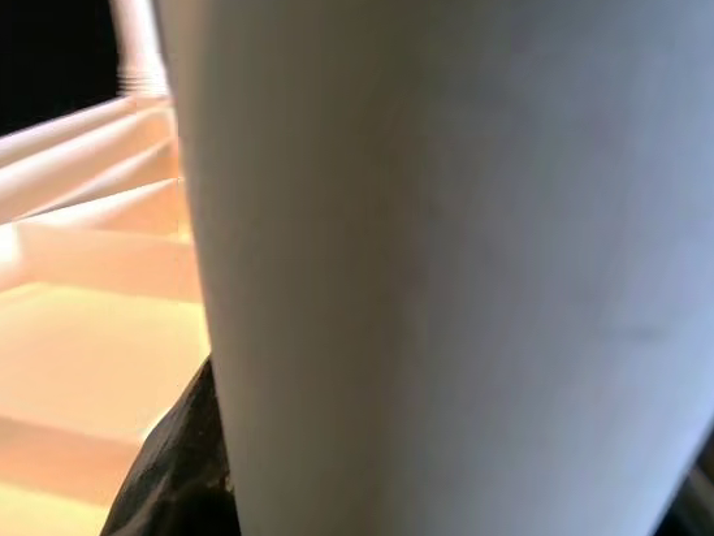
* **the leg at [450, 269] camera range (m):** 0.046
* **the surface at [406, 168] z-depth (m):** 0.043
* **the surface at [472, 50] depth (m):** 0.039
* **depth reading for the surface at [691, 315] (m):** 0.050
